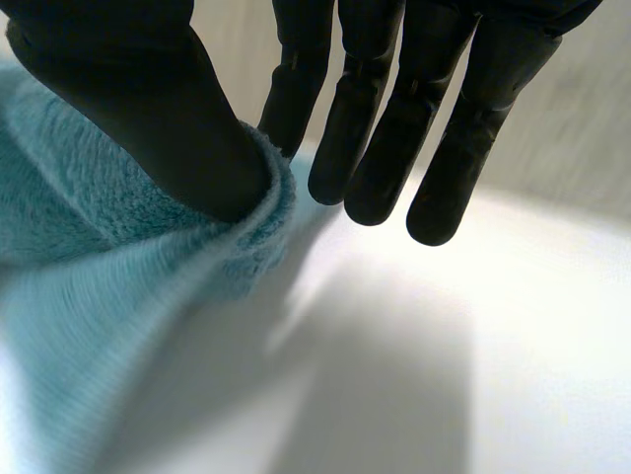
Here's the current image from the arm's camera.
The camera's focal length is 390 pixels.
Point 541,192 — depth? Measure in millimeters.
548 millimetres.
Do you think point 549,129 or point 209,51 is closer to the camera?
Point 549,129.
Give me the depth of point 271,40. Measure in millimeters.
620 millimetres.
